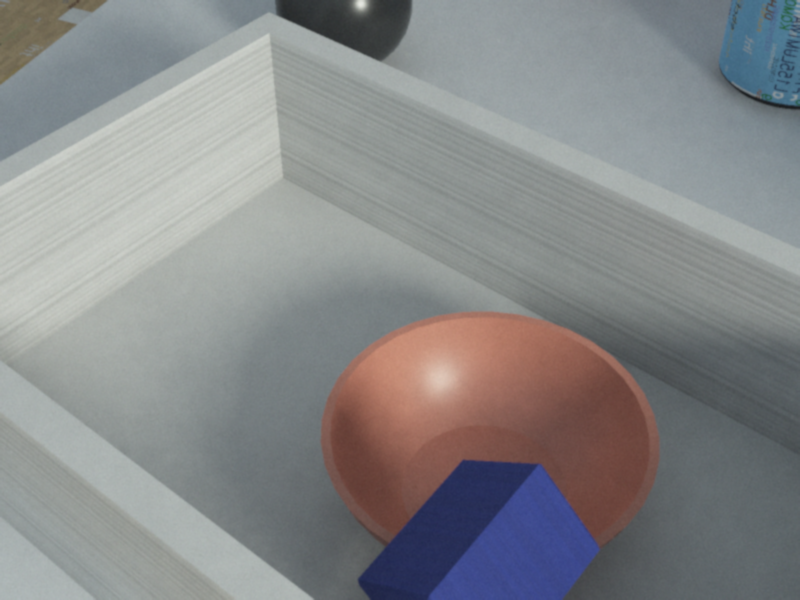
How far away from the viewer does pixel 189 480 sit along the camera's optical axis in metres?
0.383

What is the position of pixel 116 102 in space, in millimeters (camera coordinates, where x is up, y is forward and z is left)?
(72, 419, 104)

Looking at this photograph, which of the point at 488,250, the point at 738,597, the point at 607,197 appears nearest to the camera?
the point at 738,597

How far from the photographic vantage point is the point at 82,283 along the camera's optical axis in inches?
17.08

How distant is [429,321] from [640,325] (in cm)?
7.8

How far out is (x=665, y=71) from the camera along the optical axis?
1.869 feet

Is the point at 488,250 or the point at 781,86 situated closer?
the point at 488,250

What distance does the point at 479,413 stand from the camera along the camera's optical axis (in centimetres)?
39.5

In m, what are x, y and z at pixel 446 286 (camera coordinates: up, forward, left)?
(0.005, 0.452, -0.018)

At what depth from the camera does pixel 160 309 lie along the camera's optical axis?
1.453 ft

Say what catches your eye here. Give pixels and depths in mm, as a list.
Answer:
- bowl (488, 413): 395 mm

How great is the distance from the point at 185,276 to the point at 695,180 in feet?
0.742

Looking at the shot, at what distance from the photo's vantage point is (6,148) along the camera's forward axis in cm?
52.5

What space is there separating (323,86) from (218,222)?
7.6cm

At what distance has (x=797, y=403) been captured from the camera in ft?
1.237

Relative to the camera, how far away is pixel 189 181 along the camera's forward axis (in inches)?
17.94

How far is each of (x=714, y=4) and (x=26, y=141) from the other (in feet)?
1.197

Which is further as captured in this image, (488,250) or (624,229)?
(488,250)
